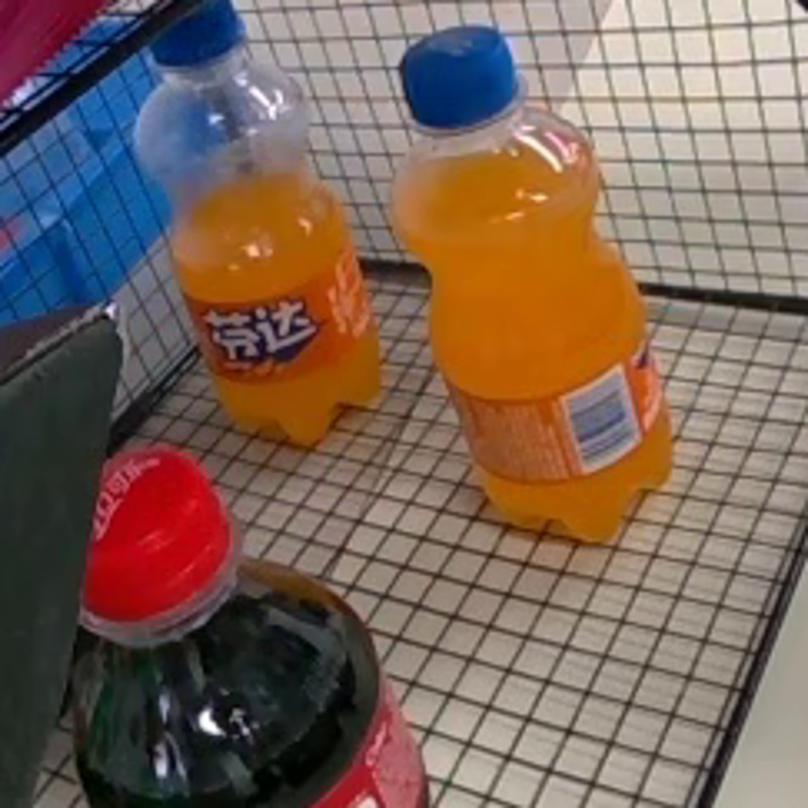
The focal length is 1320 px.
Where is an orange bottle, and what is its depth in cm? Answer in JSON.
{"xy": [537, 304], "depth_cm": 34.2}
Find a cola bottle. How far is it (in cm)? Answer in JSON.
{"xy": [247, 759], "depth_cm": 23.4}
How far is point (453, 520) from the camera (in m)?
0.399
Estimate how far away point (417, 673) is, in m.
0.356
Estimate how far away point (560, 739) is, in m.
0.328
